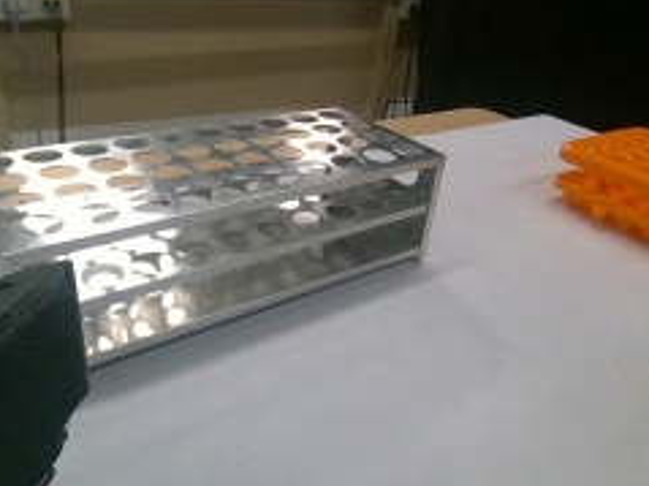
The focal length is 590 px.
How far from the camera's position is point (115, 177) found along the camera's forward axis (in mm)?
282

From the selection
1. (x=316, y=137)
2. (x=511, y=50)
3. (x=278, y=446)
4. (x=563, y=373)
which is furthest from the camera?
(x=511, y=50)

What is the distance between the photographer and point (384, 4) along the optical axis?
1.91 meters

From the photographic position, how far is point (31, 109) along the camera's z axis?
147.5cm

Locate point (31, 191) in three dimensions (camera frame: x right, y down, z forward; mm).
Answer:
(-130, -23, 260)

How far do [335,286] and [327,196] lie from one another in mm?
56

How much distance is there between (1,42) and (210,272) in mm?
1396

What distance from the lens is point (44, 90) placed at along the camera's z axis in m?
1.47

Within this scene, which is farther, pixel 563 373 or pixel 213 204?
pixel 563 373

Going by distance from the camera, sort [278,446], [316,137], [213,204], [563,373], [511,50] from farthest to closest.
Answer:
[511,50] → [316,137] → [563,373] → [213,204] → [278,446]

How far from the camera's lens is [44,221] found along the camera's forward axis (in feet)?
0.79

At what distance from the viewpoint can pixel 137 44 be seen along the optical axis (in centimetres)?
155.4

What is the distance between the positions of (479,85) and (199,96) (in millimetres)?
783

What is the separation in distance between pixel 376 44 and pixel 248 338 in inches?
71.50

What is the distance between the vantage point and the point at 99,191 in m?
0.27

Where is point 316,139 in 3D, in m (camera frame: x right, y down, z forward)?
(-0.005, -0.061, 0.353)

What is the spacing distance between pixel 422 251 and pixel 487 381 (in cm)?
11.2

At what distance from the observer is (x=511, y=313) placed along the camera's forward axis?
347 mm

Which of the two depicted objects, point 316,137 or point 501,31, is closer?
point 316,137

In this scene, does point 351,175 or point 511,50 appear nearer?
point 351,175

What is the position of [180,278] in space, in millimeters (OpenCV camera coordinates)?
(-66, 16, 269)

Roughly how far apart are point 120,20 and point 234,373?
145.9 cm

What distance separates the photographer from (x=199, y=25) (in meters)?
1.62
